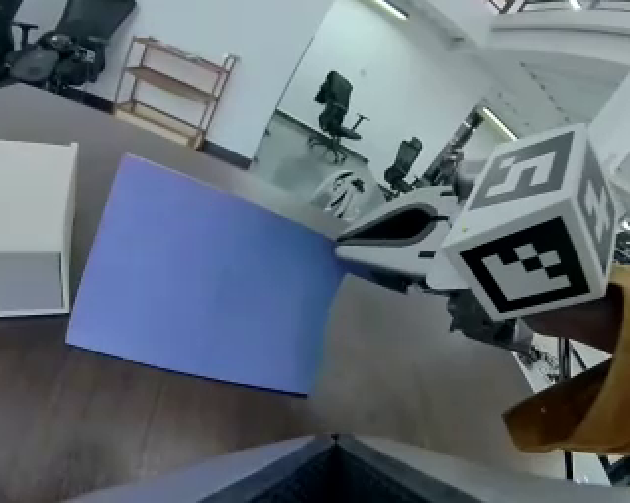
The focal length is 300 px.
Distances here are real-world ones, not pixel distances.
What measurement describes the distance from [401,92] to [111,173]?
5.51 meters

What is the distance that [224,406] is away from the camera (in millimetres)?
213

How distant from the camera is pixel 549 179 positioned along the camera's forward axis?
0.362ft

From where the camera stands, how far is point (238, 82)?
223.3 cm

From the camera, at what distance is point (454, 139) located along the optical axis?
16.973 ft

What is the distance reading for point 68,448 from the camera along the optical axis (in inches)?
5.26

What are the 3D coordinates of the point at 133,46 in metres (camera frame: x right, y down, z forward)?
(-1.372, -1.598, 1.912)

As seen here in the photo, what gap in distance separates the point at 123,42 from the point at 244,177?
241.2cm

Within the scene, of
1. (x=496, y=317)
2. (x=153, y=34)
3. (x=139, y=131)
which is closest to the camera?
(x=496, y=317)

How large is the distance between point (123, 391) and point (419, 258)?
0.23m

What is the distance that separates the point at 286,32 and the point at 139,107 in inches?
50.99

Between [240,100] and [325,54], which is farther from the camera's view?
[325,54]

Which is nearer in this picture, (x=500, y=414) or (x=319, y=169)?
(x=500, y=414)

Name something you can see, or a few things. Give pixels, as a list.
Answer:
- book (209, 280)

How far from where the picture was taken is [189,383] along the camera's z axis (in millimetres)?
214

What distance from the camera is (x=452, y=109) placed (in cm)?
502.1

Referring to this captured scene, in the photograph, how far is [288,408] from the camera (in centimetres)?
24.0

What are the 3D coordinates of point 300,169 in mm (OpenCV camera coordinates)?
(-173, -956, 3453)
